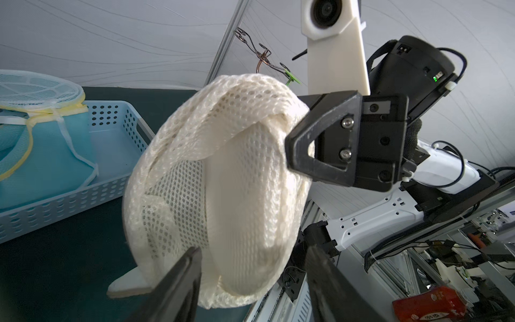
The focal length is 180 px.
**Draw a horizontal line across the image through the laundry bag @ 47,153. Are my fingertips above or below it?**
The fingertips appear below the laundry bag @ 47,153 in the image.

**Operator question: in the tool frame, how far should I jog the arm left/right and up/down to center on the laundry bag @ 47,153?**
You'd move 35.6 cm to the left and 4.9 cm down.

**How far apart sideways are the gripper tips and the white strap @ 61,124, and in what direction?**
36.2 cm to the left or so.

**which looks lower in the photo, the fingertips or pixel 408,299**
Pixel 408,299 is lower in the photo.

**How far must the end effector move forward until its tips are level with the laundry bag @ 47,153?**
21.6 cm along the approach axis.

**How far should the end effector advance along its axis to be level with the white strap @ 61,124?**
Around 26.6 cm forward.

